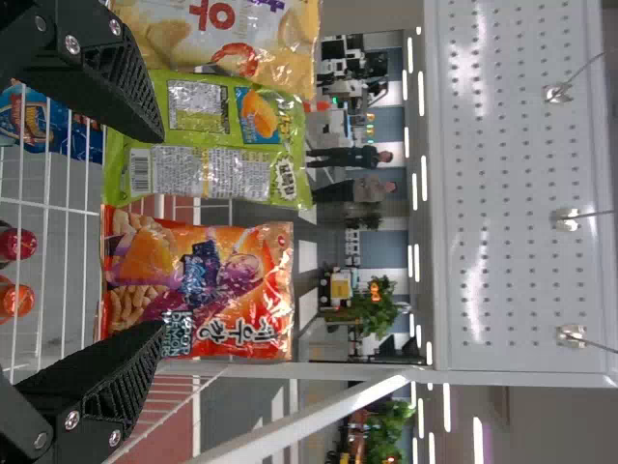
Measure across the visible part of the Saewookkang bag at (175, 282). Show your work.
Physical size ≈ 20.1 cm
Edge pixels: (103, 280), (291, 286)
Apparent size = √((291 - 103)² + (286 - 280)²) = 188 px
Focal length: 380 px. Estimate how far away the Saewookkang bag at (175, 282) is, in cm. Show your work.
Distance from the camera = focal length × physical size / apparent size = 380 × 20.1 / 188 = 40.6 cm
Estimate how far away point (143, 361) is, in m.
0.130
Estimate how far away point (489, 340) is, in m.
0.402
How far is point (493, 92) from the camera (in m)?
0.414
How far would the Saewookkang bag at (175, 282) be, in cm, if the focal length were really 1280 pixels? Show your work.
Distance from the camera = focal length × physical size / apparent size = 1280 × 20.1 / 188 = 136.9 cm
